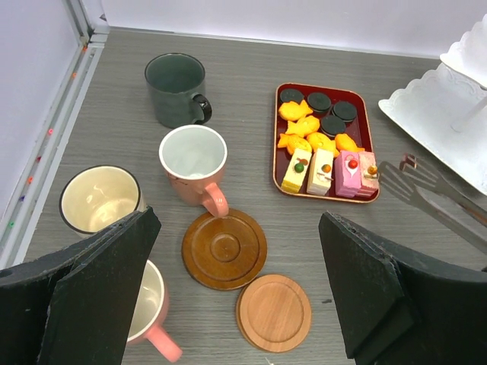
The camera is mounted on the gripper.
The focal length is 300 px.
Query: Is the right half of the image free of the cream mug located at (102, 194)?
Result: yes
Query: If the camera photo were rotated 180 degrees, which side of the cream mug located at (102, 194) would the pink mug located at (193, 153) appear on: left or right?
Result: left
